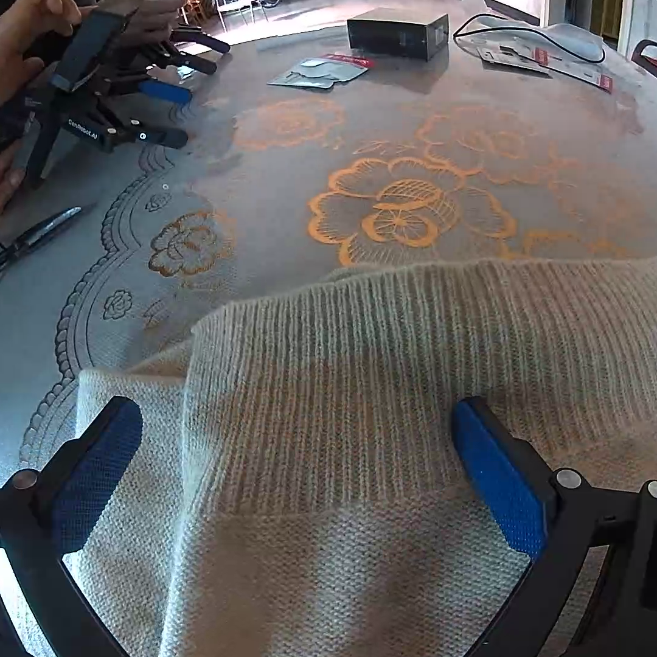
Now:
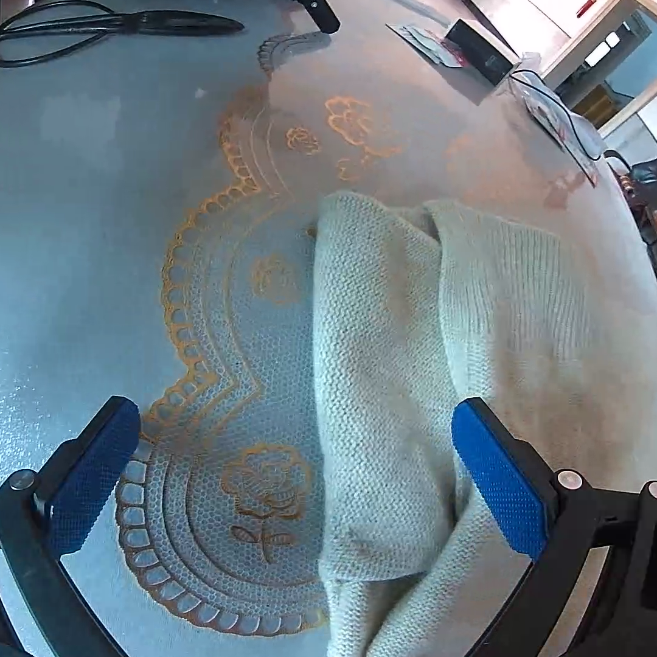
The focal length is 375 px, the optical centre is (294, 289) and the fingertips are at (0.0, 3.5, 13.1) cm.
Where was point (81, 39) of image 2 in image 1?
out of view
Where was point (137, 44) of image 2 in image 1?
[20, 268]
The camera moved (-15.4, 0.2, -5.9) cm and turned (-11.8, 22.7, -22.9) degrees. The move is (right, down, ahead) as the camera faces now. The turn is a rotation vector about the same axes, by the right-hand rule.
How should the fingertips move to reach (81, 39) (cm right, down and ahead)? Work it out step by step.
In image 1: out of view, so can't triangulate
Depth ≈ 16.7 cm
Right of the camera ≈ -13.3 cm
Down from the camera ≈ -15.6 cm
From the fingertips = (right, down, depth) - fingertips = (-13.3, -15.6, 16.7) - (0.0, 3.5, 13.1) = (-13.3, -19.1, 3.6) cm
Between the fingers? no
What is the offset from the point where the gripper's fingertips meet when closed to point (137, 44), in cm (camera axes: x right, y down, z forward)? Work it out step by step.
In image 1: (20, 268)
Lens distortion: too large to triangulate
Depth ≈ 18.1 cm
Right of the camera ≈ -9.8 cm
Down from the camera ≈ -15.2 cm
From the fingertips = (right, down, depth) - fingertips = (-9.8, -15.2, 18.1) - (0.0, 3.5, 13.1) = (-9.8, -18.7, 5.0) cm
Between the fingers? no
